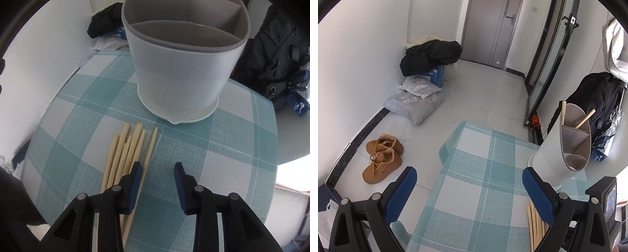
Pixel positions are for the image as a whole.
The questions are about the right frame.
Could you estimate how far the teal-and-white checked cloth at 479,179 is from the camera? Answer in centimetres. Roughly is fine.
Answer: That's 25 centimetres.
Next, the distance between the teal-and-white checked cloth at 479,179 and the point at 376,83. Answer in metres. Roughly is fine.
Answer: Straight line: 0.91 metres.
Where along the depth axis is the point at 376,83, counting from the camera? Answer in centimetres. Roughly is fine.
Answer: Its depth is about 69 centimetres.
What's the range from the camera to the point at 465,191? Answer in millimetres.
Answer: That's 227 millimetres.
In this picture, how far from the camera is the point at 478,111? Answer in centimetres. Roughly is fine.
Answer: 114 centimetres.
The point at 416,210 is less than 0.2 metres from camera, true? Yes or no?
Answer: No
